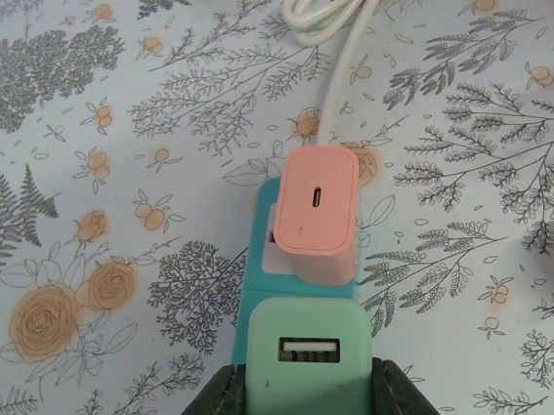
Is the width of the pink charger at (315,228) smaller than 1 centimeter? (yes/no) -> no
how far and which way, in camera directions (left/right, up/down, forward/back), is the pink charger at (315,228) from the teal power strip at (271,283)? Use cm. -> right by 2 centimeters, up by 2 centimeters, back by 4 centimeters
